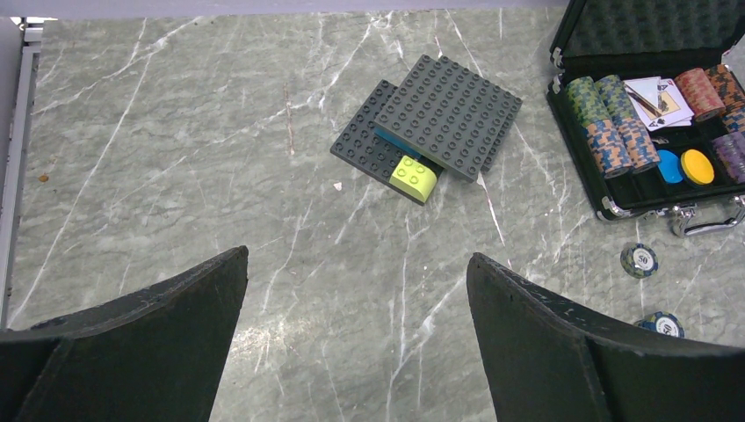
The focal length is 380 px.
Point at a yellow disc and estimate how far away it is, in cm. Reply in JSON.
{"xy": [694, 162], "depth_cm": 50.3}
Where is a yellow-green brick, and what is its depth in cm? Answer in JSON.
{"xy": [415, 179], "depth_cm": 42.5}
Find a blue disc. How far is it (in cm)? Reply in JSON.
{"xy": [669, 166], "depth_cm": 50.4}
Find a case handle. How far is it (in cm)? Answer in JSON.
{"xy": [686, 230], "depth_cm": 48.1}
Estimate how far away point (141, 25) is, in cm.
48.4
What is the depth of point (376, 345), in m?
0.386
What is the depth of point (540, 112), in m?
0.526
